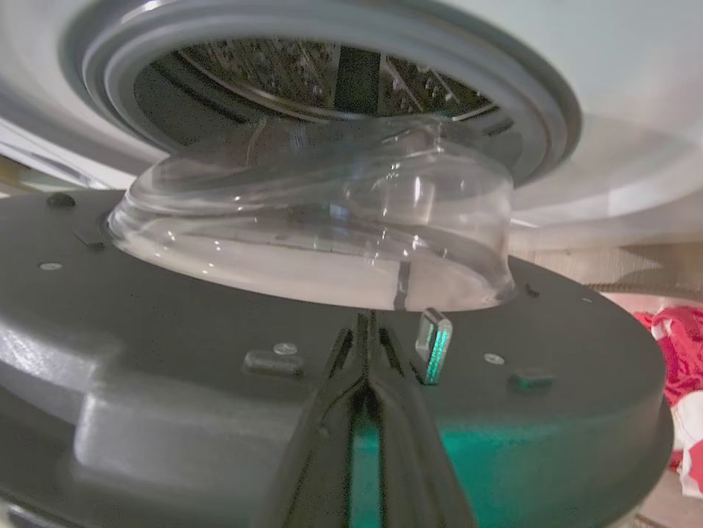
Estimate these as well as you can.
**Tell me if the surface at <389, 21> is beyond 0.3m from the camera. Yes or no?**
no

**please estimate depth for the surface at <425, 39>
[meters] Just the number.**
0.14

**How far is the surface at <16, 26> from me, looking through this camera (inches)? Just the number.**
6

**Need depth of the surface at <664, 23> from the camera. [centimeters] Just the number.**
11

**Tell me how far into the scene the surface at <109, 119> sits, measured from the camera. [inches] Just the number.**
10

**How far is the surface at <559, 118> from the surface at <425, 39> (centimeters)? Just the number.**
10

